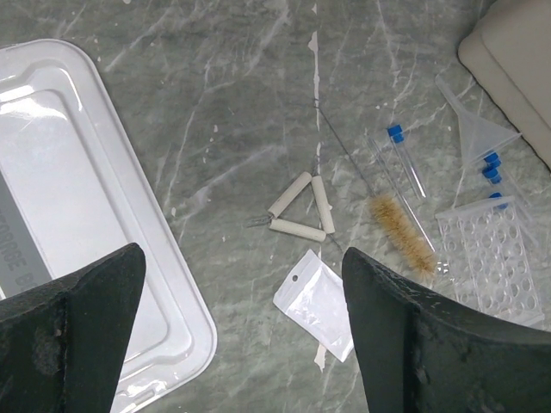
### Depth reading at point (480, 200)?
16.8 inches

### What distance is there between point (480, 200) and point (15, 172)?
17.9 inches

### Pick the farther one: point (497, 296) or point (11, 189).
Point (497, 296)

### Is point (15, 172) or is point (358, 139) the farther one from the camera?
Point (358, 139)

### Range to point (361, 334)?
4.8 inches

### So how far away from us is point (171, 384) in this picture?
11.4 inches

